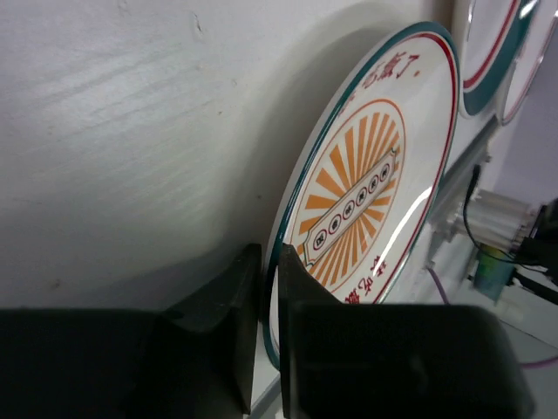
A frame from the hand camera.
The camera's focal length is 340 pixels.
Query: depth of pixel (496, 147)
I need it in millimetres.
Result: 547 mm.
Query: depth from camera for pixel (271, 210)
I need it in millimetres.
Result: 145 mm.
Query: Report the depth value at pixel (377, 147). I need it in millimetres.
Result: 196 mm.
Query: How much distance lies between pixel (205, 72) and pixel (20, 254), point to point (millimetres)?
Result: 64 mm.
